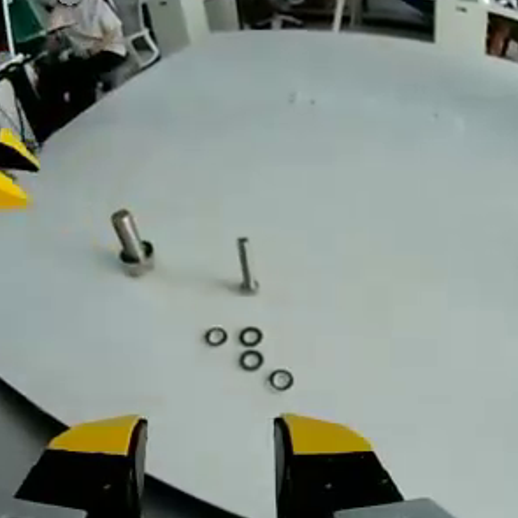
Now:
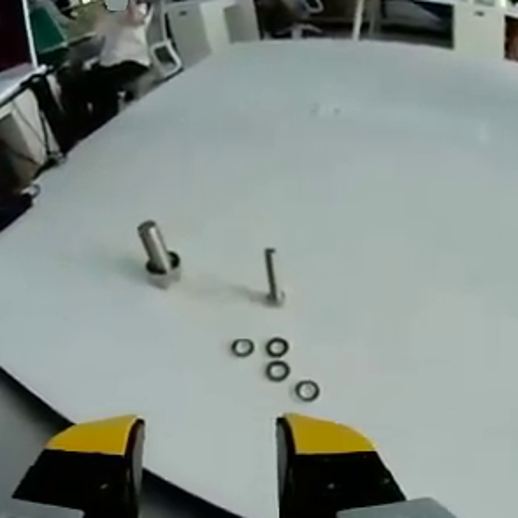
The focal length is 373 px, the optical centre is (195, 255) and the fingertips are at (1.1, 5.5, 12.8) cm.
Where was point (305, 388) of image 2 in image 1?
[279, 377]
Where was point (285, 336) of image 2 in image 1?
[258, 325]
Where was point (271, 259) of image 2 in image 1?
[244, 248]
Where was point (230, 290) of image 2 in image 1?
[204, 279]
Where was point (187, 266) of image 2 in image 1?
[160, 255]
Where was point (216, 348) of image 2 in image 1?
[189, 338]
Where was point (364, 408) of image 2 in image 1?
[340, 398]
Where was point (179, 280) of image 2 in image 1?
[153, 269]
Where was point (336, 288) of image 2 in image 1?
[310, 277]
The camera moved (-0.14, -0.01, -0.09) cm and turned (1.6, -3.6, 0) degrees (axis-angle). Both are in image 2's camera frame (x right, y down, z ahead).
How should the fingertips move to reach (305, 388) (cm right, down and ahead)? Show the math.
Match in image 1: (279, 377)
Lens distortion: too large to triangulate
Estimated depth ≈ 25.6 cm
Right of the camera ≈ 8.2 cm
Down from the camera ≈ 9.9 cm
Offset = (right, down, depth) - fingertips = (8.2, 9.9, 25.6) - (1.1, 5.5, 12.8) = (7.1, 4.4, 12.8) cm
Is that point where the fingertips would close? no
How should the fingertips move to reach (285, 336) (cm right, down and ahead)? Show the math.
Match in image 1: (258, 325)
Lens distortion: small
Without the rotation = (258, 325) rotated by (-1.6, 3.6, 0) degrees = (283, 337)
Shift in x = 283 - 285 = -2 px, too small to triangulate
Estimated depth ≈ 29.5 cm
Right of the camera ≈ 7.4 cm
Down from the camera ≈ 6.6 cm
Offset = (right, down, depth) - fingertips = (7.4, 6.6, 29.5) - (1.1, 5.5, 12.8) = (6.3, 1.1, 16.7) cm
Is that point where the fingertips would close? no
